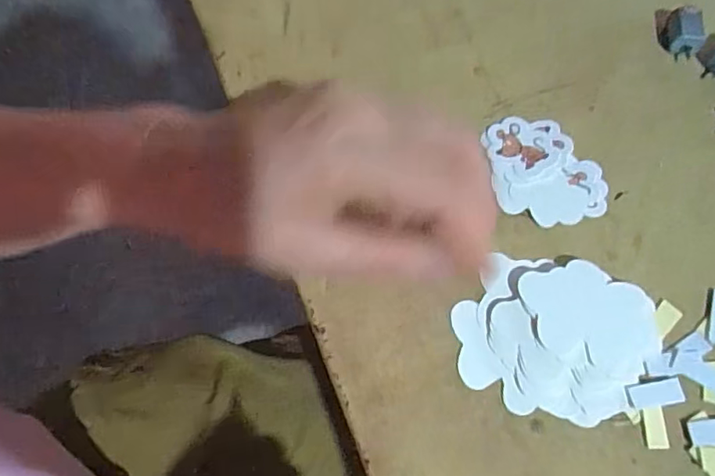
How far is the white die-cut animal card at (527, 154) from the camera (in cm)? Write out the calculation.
Opposite edges: (483, 145), (574, 146)
True size ≈ 5.1 cm
Size in pixels = √((574 − 483)² + (146 − 145)²) = 91 px
Focal length ≈ 560 px
Depth = focal length × true size ÷ size in pixels = 560 × 5.1 ÷ 91 = 31.4 cm
